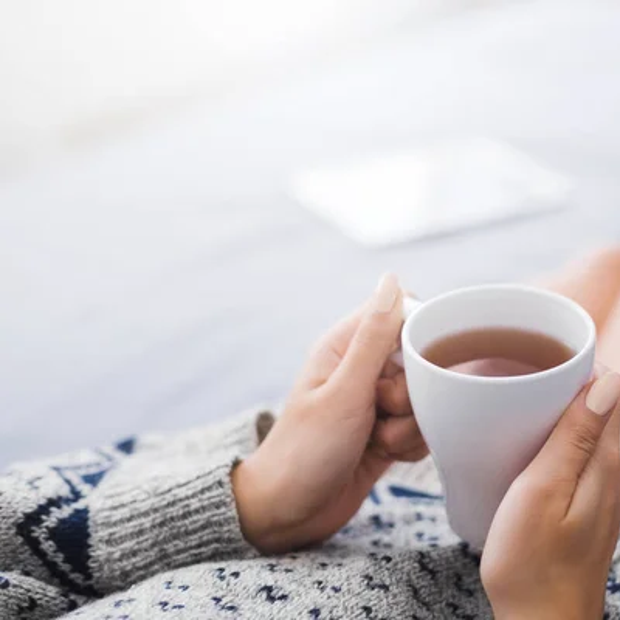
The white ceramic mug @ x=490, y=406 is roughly 0.069 m across.
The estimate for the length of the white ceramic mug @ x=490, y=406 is 0.110 m.
